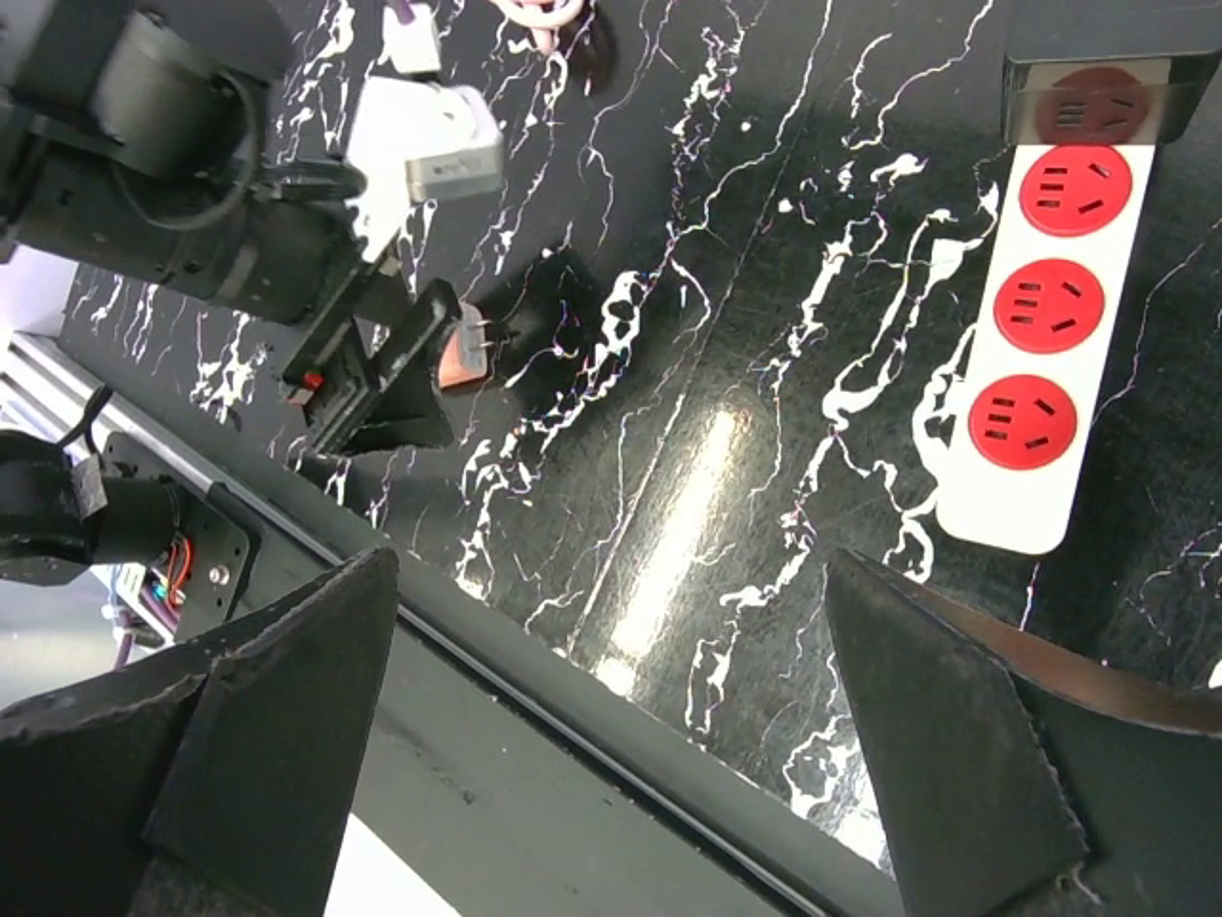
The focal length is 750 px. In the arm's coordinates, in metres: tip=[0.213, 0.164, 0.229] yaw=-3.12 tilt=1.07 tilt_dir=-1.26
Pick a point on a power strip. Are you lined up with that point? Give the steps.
Power strip: pixel (1028, 392)
Going straight down, the gripper lands at: (837, 561)
Error right in the picture ≈ 0.081 m
Error up in the picture ≈ 0.062 m
Picture right, in the arm's axes = (cos(yaw), sin(yaw)) = (cos(-3.12), sin(-3.12)) = (-1.000, -0.022)
Picture up, in the arm's axes = (-sin(yaw), cos(yaw)) = (0.022, -1.000)
Move = error right * picture right + error up * picture up = 0.081 * (-1.000, -0.022) + 0.062 * (0.022, -1.000) = (-0.080, -0.064) m
Goal = tip + move = (0.213, 0.164) + (-0.080, -0.064) = (0.133, 0.100) m
Distance to move = sqrt((-0.080)^2 + (-0.064)^2) = 0.102 m
Lined up (within 0.02 m)? 0.102 >= 0.02, so no
